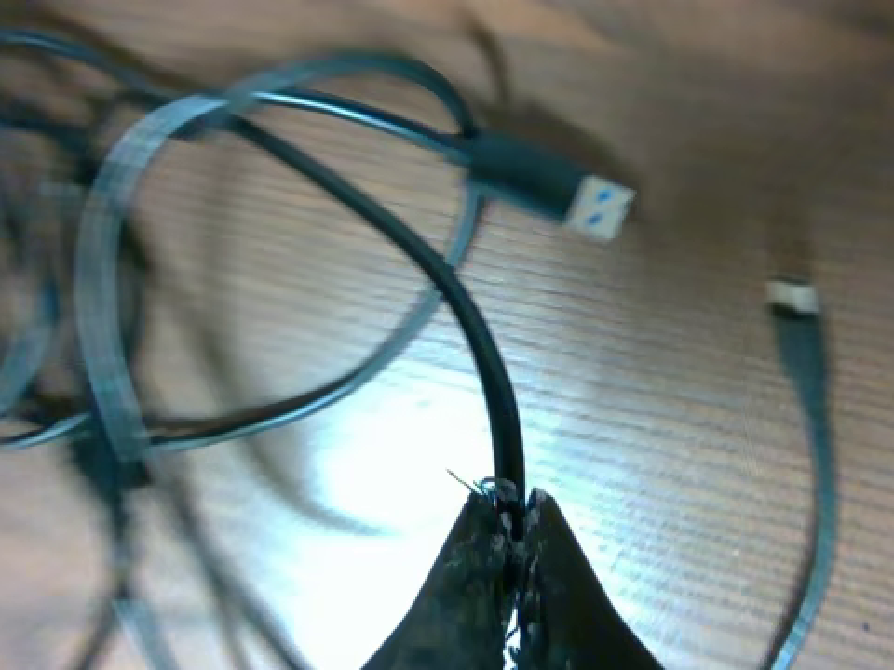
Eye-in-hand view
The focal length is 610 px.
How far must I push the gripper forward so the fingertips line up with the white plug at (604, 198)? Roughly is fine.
0.08 meters
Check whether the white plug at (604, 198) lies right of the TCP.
Yes
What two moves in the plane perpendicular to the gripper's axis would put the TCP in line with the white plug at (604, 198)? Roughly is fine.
Right by 0.03 meters, up by 0.04 meters
